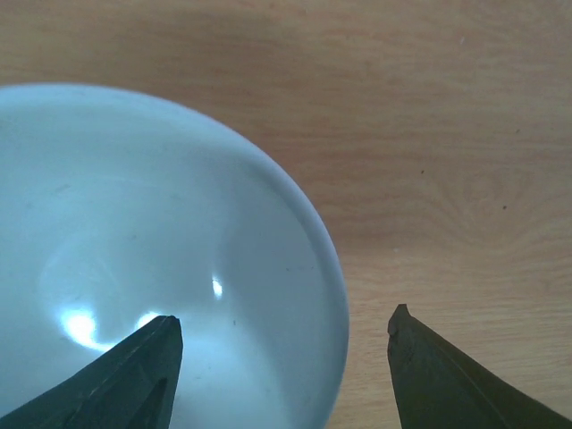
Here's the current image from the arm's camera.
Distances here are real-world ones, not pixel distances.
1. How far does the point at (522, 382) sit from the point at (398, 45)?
I'd say 18.4 cm.
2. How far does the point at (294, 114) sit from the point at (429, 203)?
I'd say 7.5 cm.
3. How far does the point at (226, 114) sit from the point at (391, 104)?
I'd say 7.2 cm.
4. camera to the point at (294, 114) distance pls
That's 14.8 cm.
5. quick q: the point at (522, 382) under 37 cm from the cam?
yep
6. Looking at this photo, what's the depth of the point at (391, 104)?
It's roughly 15.5 cm from the lens.
